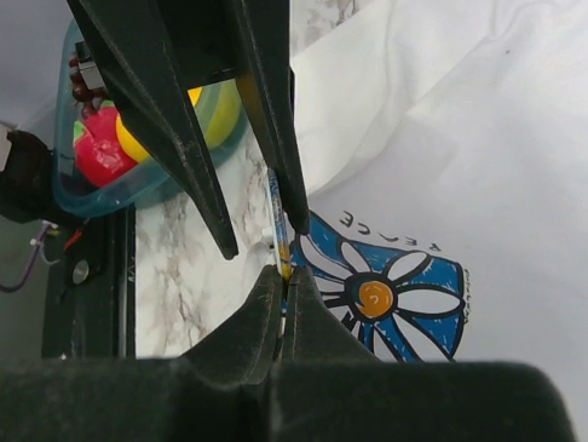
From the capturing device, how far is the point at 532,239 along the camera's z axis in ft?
1.016

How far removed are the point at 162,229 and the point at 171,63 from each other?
41.9cm

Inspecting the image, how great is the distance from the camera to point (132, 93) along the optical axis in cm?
16.4

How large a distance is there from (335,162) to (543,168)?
170 mm

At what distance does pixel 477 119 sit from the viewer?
0.356 meters

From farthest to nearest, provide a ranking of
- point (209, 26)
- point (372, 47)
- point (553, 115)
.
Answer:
point (372, 47) → point (553, 115) → point (209, 26)

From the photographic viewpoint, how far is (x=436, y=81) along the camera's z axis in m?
0.387

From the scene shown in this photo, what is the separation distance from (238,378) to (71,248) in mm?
605

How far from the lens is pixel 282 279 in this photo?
0.130 m

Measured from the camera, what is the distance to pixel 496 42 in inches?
14.49

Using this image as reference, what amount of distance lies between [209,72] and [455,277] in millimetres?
128

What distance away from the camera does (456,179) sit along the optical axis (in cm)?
35.3

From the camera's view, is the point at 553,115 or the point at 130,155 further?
the point at 130,155

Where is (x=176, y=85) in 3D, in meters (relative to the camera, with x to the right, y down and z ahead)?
(-0.033, -0.038, 0.135)

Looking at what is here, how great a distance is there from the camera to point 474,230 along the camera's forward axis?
334mm

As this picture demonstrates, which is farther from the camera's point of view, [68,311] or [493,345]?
[68,311]

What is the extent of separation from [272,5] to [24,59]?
2.522ft

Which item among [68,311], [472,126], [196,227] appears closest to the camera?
[472,126]

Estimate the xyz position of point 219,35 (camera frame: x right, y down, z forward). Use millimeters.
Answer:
(-27, -69, 175)

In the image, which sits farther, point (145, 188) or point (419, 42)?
point (145, 188)

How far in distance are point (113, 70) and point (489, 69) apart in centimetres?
30.2

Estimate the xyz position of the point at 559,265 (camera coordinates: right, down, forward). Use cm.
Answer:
(16.9, 2.9, 29.6)

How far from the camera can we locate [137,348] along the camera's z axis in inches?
19.40
